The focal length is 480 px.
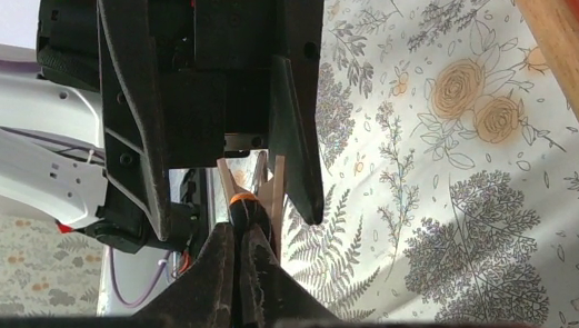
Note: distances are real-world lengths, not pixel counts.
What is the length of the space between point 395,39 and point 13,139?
0.361m

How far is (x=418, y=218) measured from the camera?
0.313m

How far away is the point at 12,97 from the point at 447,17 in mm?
311

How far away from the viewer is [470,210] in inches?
11.16

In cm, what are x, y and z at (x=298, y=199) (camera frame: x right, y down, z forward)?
(0.3, 1.5, 20.2)

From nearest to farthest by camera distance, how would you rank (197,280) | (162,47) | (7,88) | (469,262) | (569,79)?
(197,280) → (569,79) → (162,47) → (469,262) → (7,88)

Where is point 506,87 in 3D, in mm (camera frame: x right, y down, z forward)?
(121, -43, 285)

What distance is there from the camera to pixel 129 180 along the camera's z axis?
8.50 inches

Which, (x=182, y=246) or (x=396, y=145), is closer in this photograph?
(x=396, y=145)

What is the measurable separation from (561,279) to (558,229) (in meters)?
0.023

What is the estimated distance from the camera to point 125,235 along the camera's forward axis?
54.2cm

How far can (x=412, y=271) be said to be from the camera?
0.307m

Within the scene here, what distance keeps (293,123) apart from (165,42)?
77 mm

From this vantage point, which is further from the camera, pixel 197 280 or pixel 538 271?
pixel 538 271

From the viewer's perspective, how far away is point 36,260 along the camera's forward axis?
2176 millimetres

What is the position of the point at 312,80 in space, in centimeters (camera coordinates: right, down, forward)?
(1.0, -3.7, 21.9)

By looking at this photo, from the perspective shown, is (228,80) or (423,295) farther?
(423,295)

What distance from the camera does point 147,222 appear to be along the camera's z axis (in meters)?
0.569

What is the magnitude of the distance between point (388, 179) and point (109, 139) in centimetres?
19.9

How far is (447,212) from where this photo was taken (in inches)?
11.65

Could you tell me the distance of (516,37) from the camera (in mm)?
288

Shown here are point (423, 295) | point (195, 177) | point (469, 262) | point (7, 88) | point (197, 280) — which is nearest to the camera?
point (197, 280)

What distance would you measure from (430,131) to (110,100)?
205 mm
